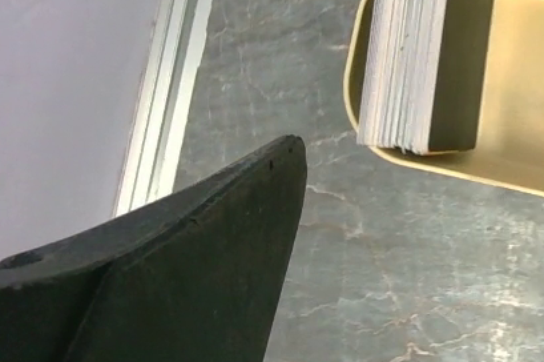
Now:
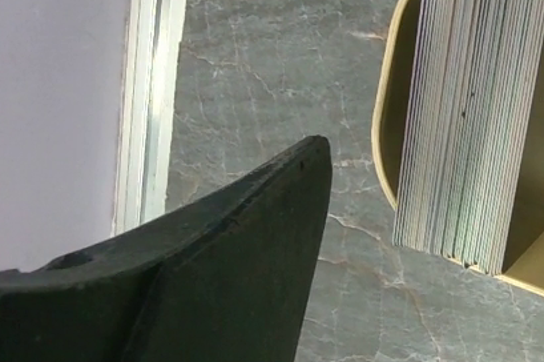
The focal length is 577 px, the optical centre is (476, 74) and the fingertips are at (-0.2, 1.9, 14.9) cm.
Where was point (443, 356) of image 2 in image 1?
[393, 289]
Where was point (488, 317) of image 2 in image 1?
[427, 248]
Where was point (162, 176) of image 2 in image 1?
[170, 173]
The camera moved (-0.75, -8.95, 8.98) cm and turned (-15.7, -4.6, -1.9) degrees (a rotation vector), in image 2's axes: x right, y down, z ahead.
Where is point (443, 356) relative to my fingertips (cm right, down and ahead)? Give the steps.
Same point in image 1: (393, 289)
Lens distortion: small
Corrected for the turn = (393, 289) rotated by (15.7, 4.6, 1.9) degrees = (440, 119)
Parallax in y = 119 - 356 = -237 px
Pixels from centre = 119 - 74 = 45 px
Depth = (focal length · move down - pixels from centre · move ahead) / parallax = (577 · (-8.95) - 45 · 8.98) / (-237) = (-5164.15 - 404.1) / (-237) = -5568.25 / (-237) = 23.5 cm
Right of the camera = (x - centre x) · depth / focal length = (443 - 476) · 23.5 / 577 = -1.3 cm
Down from the camera = (y - centre y) · depth / focal length = (356 - 74) · 23.5 / 577 = 11.5 cm
From the fingertips = (right, down, depth) - fingertips = (-1.3, 11.5, 23.5) - (-0.2, 1.9, 14.9) = (-1.1, 9.6, 8.6) cm
If I closed now, would that point be between the fingertips? no
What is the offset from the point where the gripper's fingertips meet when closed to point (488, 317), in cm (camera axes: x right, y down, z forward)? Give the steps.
Same point in image 1: (427, 248)
Lens distortion: small
Corrected for the turn = (427, 248) rotated by (15.7, 4.6, 1.9) degrees = (472, 84)
Parallax in y = 84 - 317 = -233 px
Pixels from centre = 84 - 74 = 10 px
Depth = (focal length · move down - pixels from centre · move ahead) / parallax = (577 · (-8.95) - 10 · 8.98) / (-233) = (-5164.15 - 89.8) / (-233) = -5253.95 / (-233) = 22.5 cm
Right of the camera = (x - centre x) · depth / focal length = (488 - 476) · 22.5 / 577 = 0.5 cm
Down from the camera = (y - centre y) · depth / focal length = (317 - 74) · 22.5 / 577 = 9.5 cm
From the fingertips = (right, down, depth) - fingertips = (0.5, 9.5, 22.5) - (-0.2, 1.9, 14.9) = (0.7, 7.6, 7.6) cm
If I closed now, would that point be between the fingertips? no
